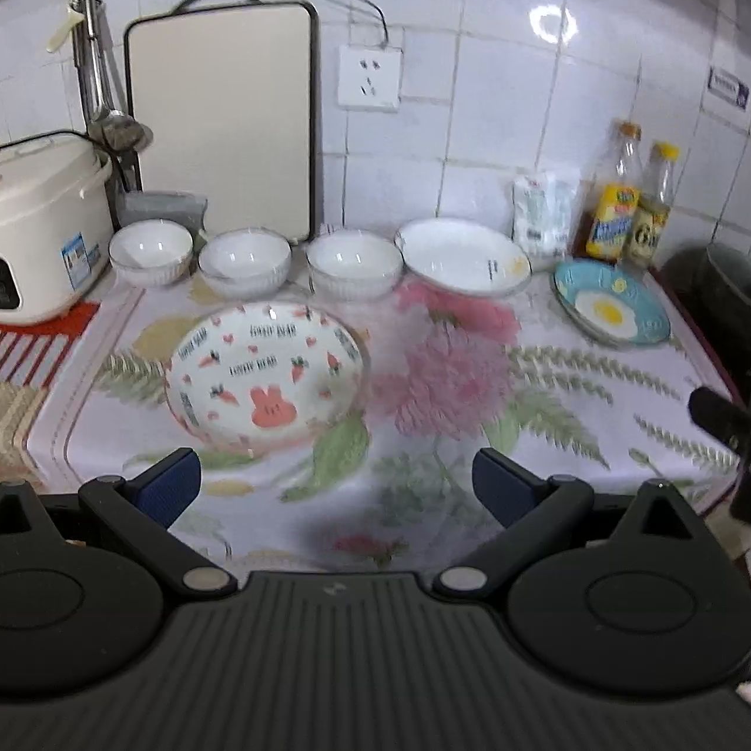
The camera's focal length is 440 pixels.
Could a parallel gripper set to 10 centimeters close around the white plate at (262, 375)? Reply YES or NO.
NO
Which is farther away in this picture, the teal plate at (606, 301) or the rice cooker at (27, 221)?
The teal plate
How far does the white plate at (262, 375) sit from the teal plate at (606, 301) (centimeters)?
50.8 centimeters
